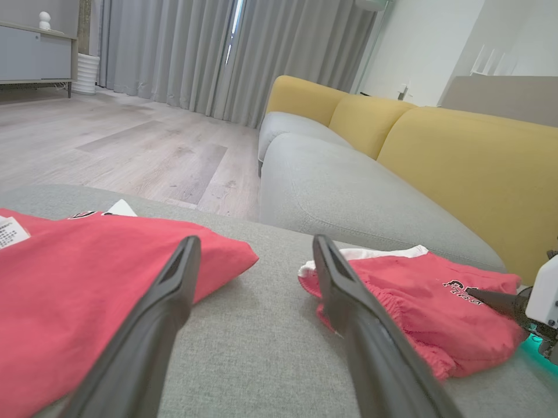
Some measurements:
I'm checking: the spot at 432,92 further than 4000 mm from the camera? no
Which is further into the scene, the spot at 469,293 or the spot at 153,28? I think the spot at 153,28.
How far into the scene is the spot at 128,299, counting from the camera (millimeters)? Around 172 mm.
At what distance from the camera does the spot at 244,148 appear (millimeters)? It's about 2403 mm away.
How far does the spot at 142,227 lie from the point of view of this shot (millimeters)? Somewhere near 212 mm.
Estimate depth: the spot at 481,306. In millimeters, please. That's 323 mm.
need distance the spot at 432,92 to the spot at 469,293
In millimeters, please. Roughly 1836 mm.
